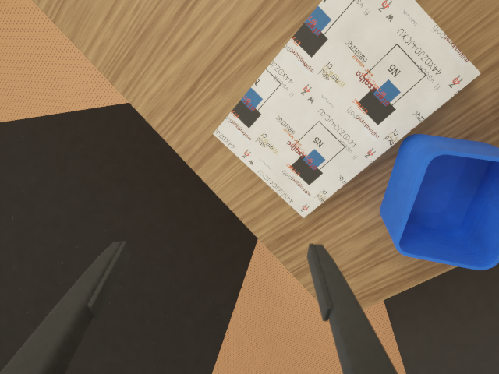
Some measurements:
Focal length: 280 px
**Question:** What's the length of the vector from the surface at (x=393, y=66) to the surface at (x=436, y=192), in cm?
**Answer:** approximately 16 cm

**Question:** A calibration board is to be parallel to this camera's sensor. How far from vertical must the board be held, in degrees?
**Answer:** approximately 65°

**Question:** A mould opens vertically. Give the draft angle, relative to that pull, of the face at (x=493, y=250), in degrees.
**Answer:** approximately 0°

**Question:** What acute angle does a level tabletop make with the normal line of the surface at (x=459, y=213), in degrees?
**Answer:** approximately 89°

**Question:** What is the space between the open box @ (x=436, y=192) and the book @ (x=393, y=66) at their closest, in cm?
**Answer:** approximately 1 cm

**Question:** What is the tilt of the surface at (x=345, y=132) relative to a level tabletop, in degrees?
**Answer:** approximately 0°

